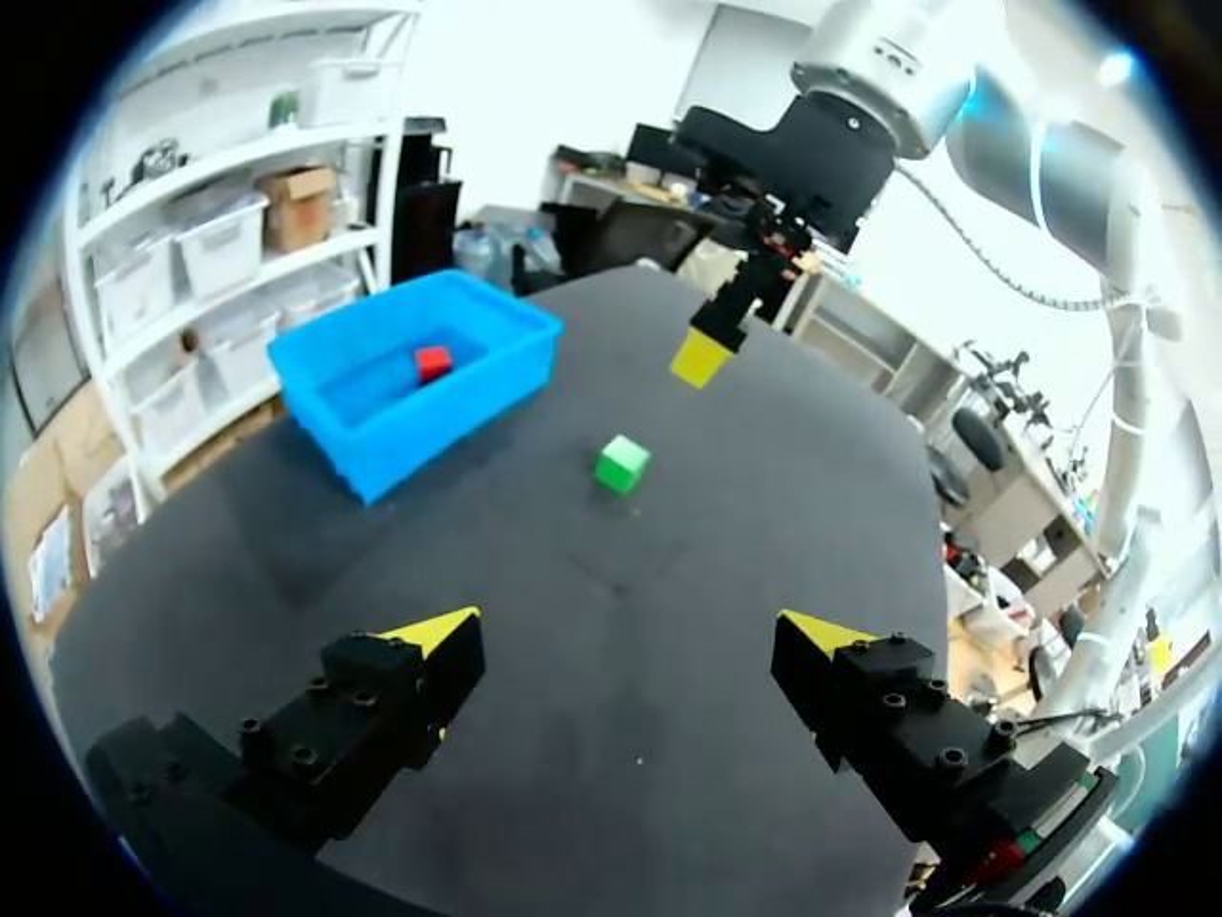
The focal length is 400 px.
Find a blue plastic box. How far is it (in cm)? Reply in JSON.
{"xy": [346, 367], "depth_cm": 31.4}
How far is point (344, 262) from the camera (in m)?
1.233
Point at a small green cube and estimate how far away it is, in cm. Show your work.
Position in the image: (621, 463)
Opposite edges: (609, 485), (634, 443)
Apparent size = √((634 - 609)² + (485 - 443)²) = 49 px
Actual size ≈ 4.0 cm
Depth = focal length · actual size / apparent size = 400 · 4.0 / 49 = 32.7 cm
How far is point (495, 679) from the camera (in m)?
0.198
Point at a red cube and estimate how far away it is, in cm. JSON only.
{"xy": [434, 362], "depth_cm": 32.1}
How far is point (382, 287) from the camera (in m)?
1.194
